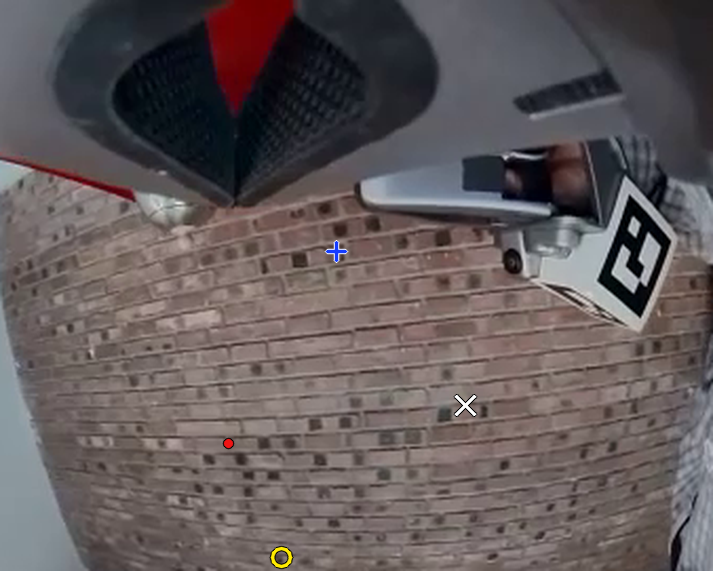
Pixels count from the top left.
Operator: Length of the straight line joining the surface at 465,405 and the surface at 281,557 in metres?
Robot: Approximately 0.795m.
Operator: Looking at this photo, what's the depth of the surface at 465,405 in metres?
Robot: Approximately 0.868m.
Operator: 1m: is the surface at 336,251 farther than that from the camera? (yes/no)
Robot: No.
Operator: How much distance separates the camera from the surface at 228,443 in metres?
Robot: Approximately 0.841m.
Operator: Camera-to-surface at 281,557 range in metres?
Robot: Approximately 0.834m.
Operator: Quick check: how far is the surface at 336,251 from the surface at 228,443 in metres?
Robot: Approximately 0.659m.
